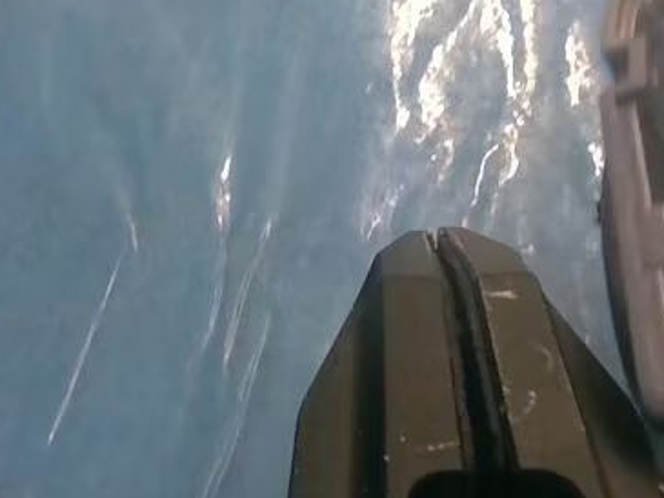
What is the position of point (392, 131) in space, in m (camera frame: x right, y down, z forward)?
(0.018, -0.035, 0.210)

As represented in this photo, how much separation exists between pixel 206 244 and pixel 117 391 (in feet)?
0.143

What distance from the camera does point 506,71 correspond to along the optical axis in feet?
0.738

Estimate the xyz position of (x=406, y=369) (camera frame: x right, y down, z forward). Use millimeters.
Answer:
(7, 11, 68)

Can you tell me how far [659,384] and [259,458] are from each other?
0.108m

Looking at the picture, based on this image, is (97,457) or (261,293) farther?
(261,293)

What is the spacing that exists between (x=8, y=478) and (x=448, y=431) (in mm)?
126

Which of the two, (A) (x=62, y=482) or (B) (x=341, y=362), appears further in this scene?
(A) (x=62, y=482)

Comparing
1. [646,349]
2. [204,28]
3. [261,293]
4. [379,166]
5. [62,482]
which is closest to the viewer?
[646,349]

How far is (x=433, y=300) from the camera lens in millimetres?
76

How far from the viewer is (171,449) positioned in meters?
0.158

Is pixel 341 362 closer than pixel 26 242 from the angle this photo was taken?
Yes

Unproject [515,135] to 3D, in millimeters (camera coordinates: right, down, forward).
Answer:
(55, -34, 209)

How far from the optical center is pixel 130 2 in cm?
24.5

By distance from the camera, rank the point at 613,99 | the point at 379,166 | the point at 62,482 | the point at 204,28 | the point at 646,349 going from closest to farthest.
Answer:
1. the point at 646,349
2. the point at 613,99
3. the point at 62,482
4. the point at 379,166
5. the point at 204,28

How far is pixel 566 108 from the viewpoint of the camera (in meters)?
0.216

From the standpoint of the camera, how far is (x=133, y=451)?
0.518 ft

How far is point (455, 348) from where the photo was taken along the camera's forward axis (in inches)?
2.87

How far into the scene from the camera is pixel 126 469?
0.511 feet

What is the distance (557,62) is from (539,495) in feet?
0.639

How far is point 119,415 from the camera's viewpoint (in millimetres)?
162

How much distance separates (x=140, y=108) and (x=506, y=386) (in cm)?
17.7

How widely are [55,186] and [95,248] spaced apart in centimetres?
2.6
